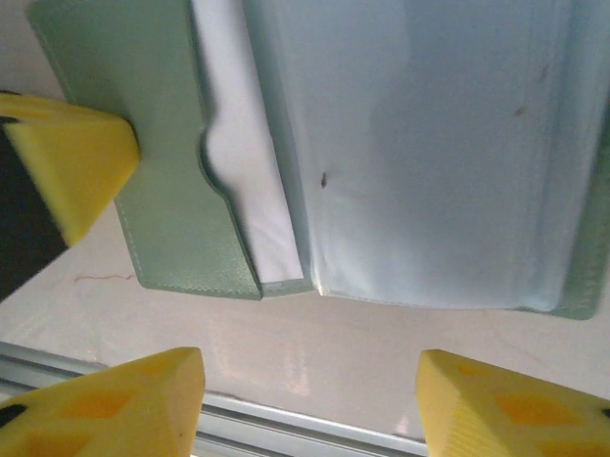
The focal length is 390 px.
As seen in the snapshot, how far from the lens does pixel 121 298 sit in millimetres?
182

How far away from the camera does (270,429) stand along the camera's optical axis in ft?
0.66

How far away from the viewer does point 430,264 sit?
119mm

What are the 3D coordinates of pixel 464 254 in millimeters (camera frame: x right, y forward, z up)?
(48, 114, -8)

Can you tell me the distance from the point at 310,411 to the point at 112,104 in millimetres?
154

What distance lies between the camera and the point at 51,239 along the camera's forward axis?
0.343 feet

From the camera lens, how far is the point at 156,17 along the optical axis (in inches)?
4.22

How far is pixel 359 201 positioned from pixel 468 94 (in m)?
0.04

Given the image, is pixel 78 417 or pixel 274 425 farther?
pixel 274 425

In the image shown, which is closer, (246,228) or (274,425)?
(246,228)

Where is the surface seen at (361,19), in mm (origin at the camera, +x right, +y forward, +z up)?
(14, 92, 50)

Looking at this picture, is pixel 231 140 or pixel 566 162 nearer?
pixel 566 162

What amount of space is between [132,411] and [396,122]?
0.09m

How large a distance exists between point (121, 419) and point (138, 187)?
99 millimetres

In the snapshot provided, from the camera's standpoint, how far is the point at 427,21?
0.09 meters

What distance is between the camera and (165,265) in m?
0.16

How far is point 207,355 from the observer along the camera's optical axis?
184 mm

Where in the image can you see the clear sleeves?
(425, 142)
